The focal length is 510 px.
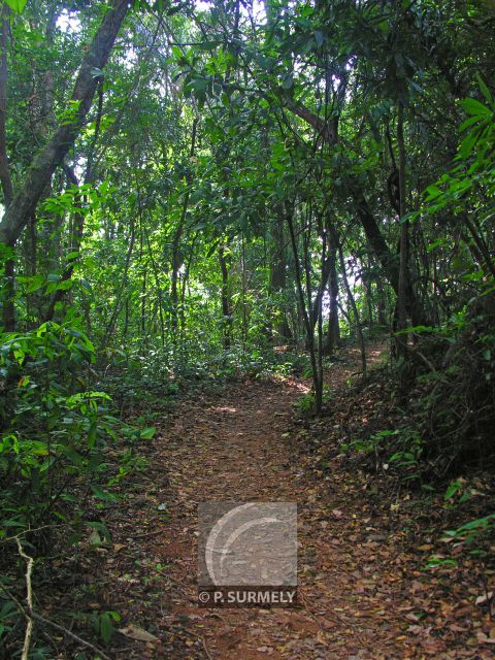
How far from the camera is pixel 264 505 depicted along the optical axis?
4.75 meters

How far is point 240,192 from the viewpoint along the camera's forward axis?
601 cm

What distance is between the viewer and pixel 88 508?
4.09 meters

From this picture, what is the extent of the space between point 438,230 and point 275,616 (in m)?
4.96

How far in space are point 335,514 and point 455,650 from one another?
1.93 meters

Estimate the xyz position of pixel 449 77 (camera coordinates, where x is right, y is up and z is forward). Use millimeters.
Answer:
(2098, 2623, 5320)

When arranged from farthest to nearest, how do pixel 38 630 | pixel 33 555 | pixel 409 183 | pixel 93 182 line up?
pixel 93 182, pixel 409 183, pixel 33 555, pixel 38 630

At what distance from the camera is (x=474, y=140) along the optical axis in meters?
2.53

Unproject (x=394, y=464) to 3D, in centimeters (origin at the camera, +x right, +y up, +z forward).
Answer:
(139, -127, 484)

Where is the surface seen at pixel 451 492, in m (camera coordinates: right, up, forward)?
(1.47, -1.17, 3.68)

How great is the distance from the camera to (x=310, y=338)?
709 cm

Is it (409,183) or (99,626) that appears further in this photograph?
(409,183)

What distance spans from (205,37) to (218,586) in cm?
487

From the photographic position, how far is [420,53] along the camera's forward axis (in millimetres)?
4863

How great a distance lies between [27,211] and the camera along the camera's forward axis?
5.28 meters

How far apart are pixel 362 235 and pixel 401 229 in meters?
4.13

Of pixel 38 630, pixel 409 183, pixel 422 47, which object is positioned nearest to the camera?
pixel 38 630

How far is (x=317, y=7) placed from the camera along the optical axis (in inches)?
179

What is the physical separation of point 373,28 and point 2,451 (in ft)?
15.8

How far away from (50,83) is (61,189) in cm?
180

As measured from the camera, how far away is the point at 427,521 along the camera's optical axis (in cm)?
398

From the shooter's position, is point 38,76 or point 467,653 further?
point 38,76
